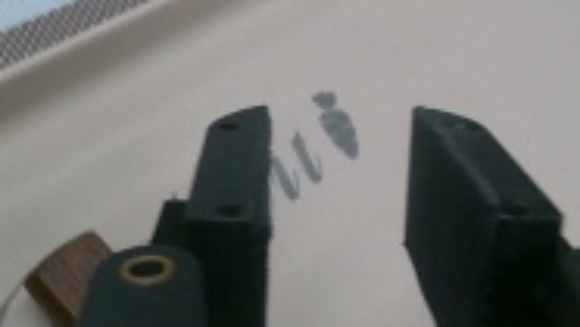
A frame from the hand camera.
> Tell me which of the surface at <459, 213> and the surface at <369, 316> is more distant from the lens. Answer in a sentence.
Of the surface at <459, 213> and the surface at <369, 316>, the more distant from the viewpoint is the surface at <369, 316>.
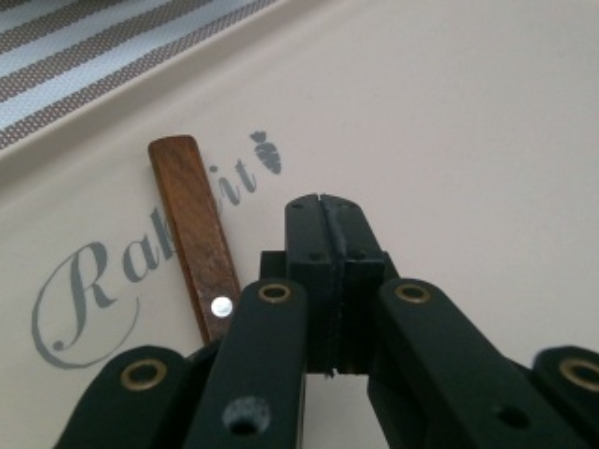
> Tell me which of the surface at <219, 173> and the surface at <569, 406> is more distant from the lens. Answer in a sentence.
Of the surface at <219, 173> and the surface at <569, 406>, the more distant from the viewpoint is the surface at <219, 173>.
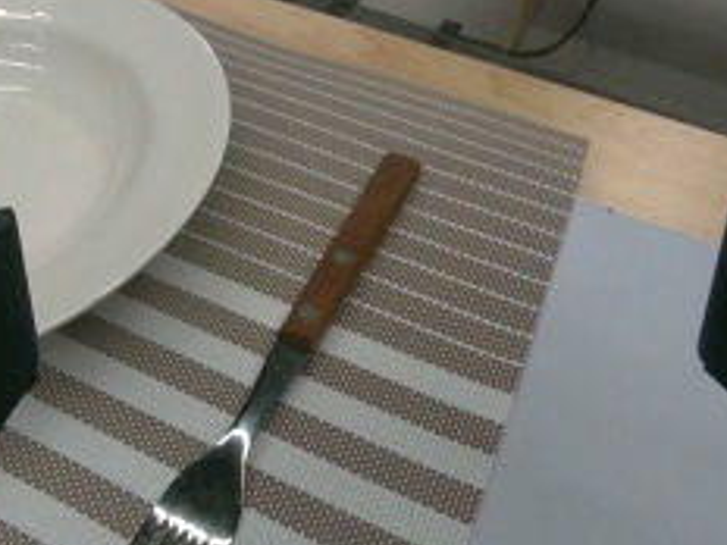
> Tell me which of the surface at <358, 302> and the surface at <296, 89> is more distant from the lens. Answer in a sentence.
Of the surface at <358, 302> and the surface at <296, 89>, the more distant from the viewpoint is the surface at <296, 89>.
